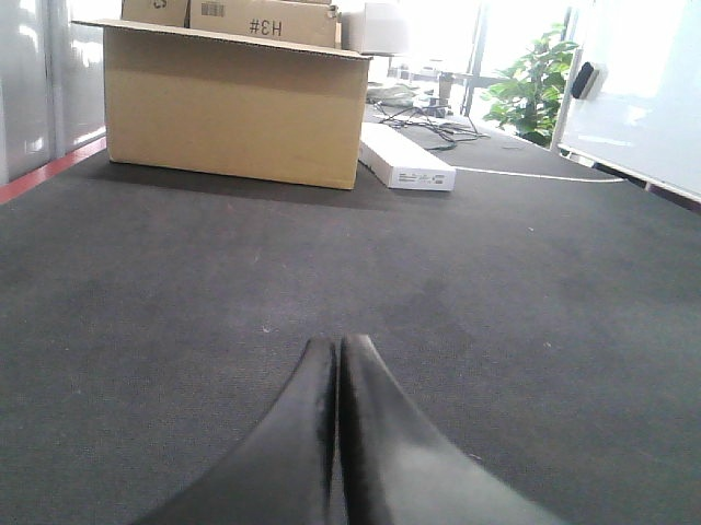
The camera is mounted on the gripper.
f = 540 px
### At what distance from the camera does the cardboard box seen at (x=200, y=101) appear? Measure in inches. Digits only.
37.0

